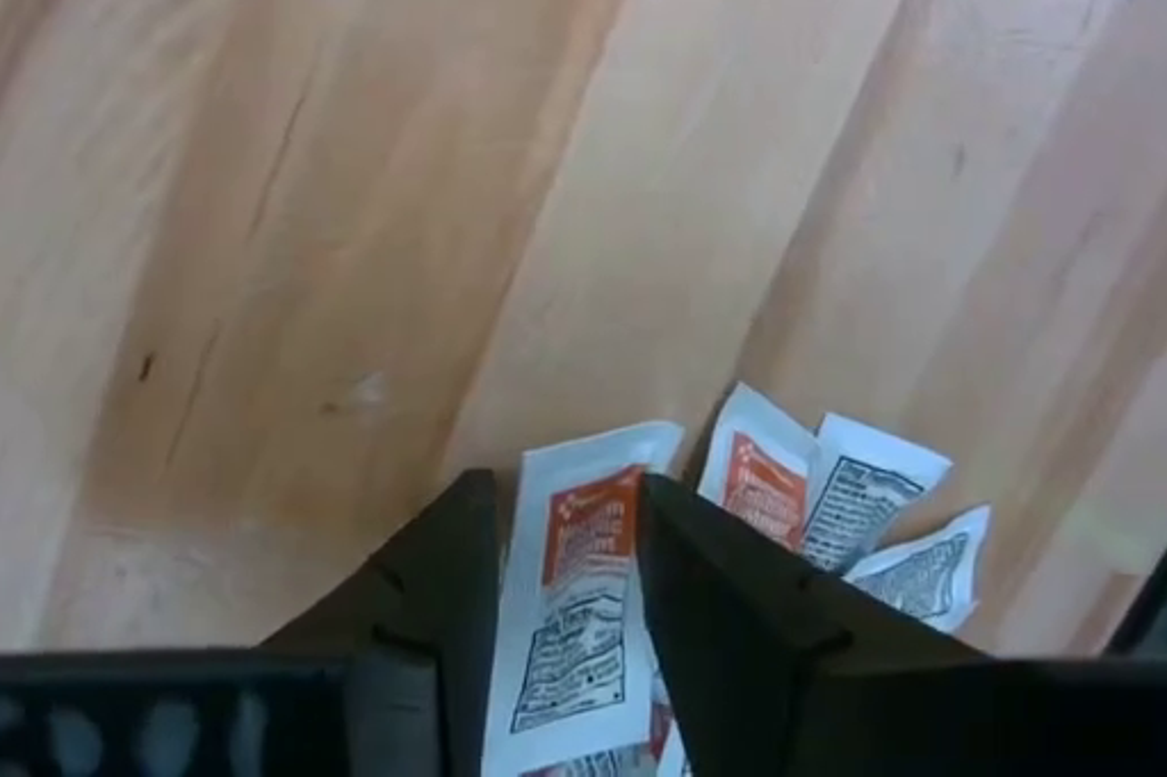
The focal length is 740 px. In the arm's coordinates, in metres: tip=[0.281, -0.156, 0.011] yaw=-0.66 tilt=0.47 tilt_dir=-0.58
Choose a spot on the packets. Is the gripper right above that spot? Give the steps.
Packets: at (573, 607)
Spot straight below the gripper: (558, 490)
Error right in the picture ≈ 0.004 m
Error up in the picture ≈ -0.022 m
Picture right, in the arm's axes = (cos(yaw), sin(yaw)) = (cos(-0.66), sin(-0.66)) = (0.790, -0.613)
Picture up, in the arm's axes = (-sin(yaw), cos(yaw)) = (0.613, 0.790)
Move = error right · picture right + error up · picture up = 0.004 · (0.790, -0.613) + (-0.022) · (0.613, 0.790) = (-0.010, -0.020) m
Goal = tip + move = (0.281, -0.156) + (-0.010, -0.020) = (0.271, -0.176) m
Length of the move = √((-0.010)² + (-0.020)²) = 0.022 m
Lined up (within 0.02 m)? 0.022 ≥ 0.02, so no
